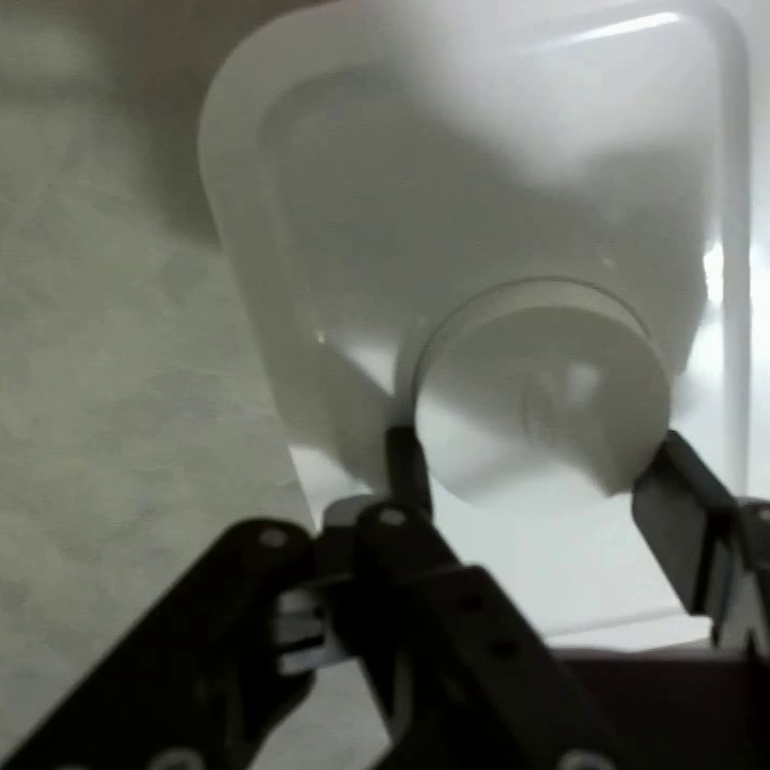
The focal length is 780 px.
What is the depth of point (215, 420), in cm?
38.6
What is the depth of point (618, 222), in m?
0.16
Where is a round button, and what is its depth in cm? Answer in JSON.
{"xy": [545, 383], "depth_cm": 15.3}
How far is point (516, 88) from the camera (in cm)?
14.6
